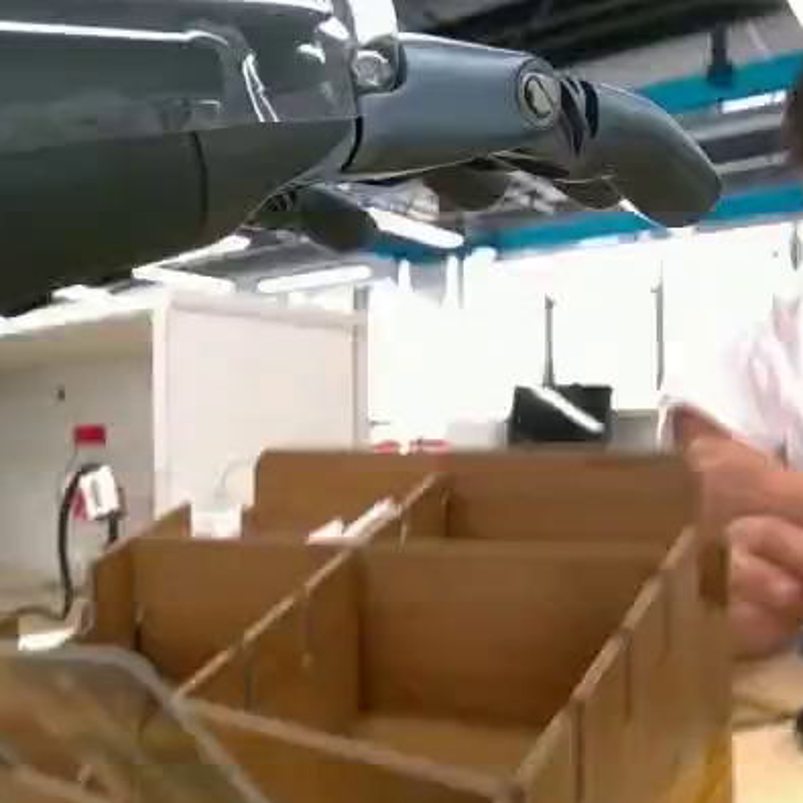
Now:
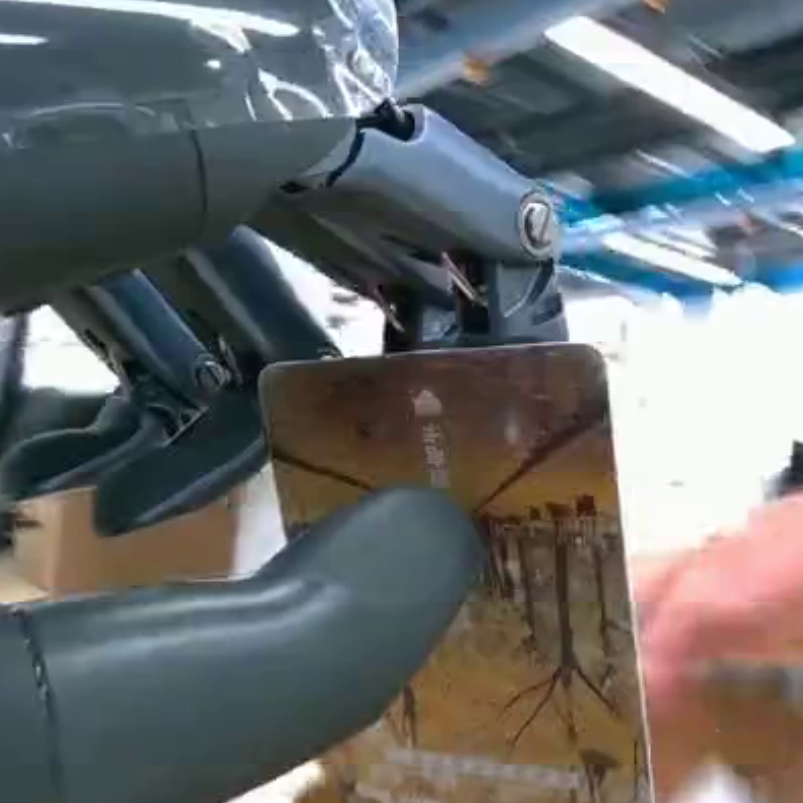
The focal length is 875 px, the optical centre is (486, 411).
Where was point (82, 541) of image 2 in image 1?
out of view
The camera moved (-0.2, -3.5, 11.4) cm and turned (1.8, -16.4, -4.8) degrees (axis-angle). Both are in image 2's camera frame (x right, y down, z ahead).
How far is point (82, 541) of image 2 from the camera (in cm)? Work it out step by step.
In image 1: out of view, so can't triangulate
Depth ≈ 100.8 cm
